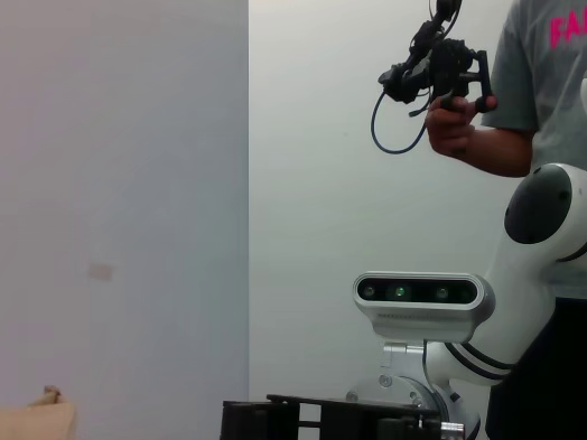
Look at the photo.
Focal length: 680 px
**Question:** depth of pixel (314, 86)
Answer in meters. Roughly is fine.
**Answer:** 2.47 meters

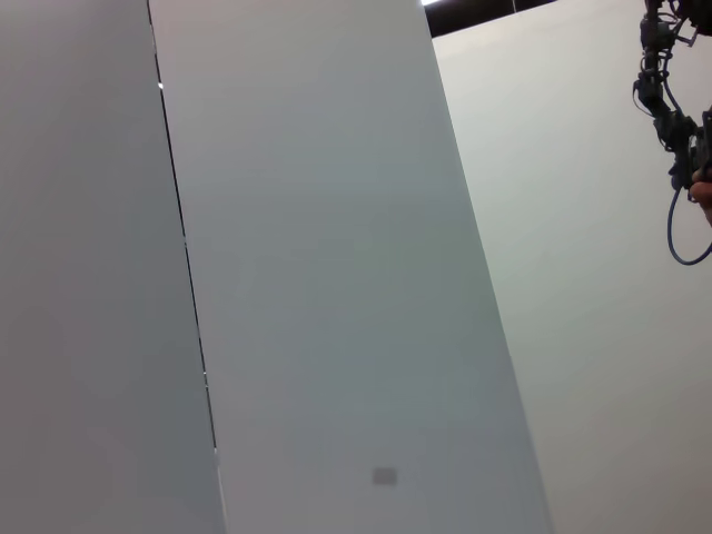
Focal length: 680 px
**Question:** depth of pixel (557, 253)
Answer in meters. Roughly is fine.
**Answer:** 2.67 meters

